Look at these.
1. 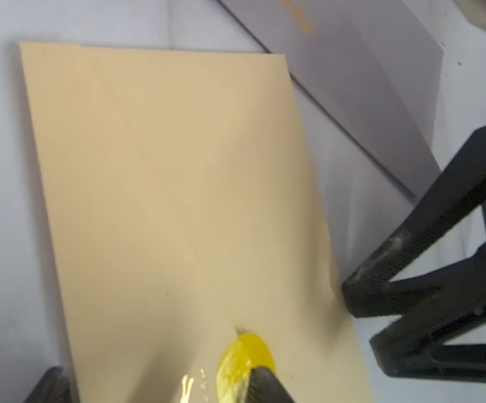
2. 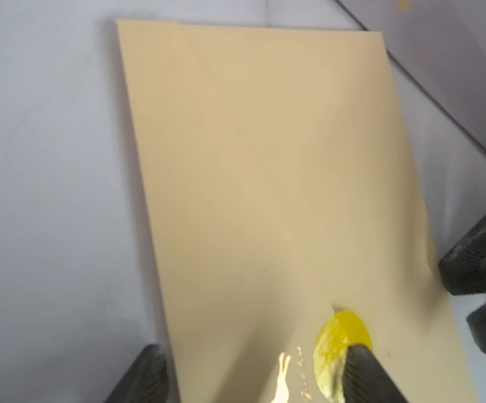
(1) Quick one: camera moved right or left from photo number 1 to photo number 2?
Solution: left
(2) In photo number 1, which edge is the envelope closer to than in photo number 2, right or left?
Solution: left
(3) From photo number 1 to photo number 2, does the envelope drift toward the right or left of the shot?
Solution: right
